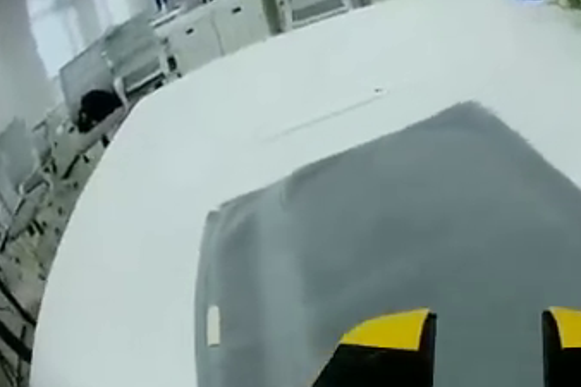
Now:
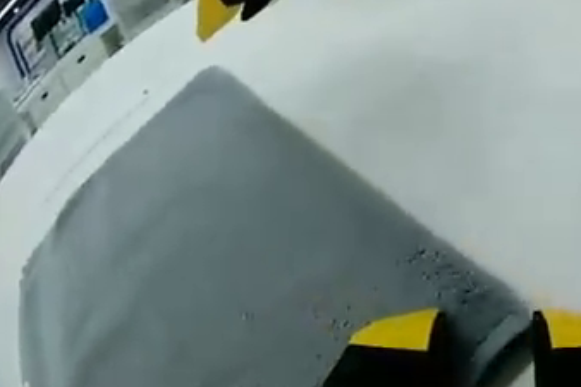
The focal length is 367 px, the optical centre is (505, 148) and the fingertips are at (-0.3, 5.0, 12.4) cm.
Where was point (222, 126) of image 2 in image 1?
[496, 163]
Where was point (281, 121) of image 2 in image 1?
[560, 176]
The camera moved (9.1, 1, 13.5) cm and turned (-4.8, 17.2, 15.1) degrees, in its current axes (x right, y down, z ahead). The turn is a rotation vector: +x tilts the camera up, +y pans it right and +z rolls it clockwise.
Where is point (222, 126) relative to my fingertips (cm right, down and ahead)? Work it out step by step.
In image 1: (496, 163)
Lens distortion: too large to triangulate
Depth ≈ 21.1 cm
Right of the camera ≈ -20.9 cm
Down from the camera ≈ -1.6 cm
From the fingertips = (right, down, depth) - fingertips = (-20.9, -1.6, 21.1) - (-0.3, 5.0, 12.4) = (-20.6, -6.6, 8.7) cm
Between the fingers? no
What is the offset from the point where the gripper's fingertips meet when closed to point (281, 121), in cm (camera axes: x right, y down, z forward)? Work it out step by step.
In image 1: (560, 176)
Lens distortion: too large to triangulate
Depth ≈ 20.9 cm
Right of the camera ≈ -14.8 cm
Down from the camera ≈ -1.8 cm
From the fingertips = (right, down, depth) - fingertips = (-14.8, -1.8, 20.9) - (-0.3, 5.0, 12.4) = (-14.5, -6.8, 8.5) cm
Between the fingers? no
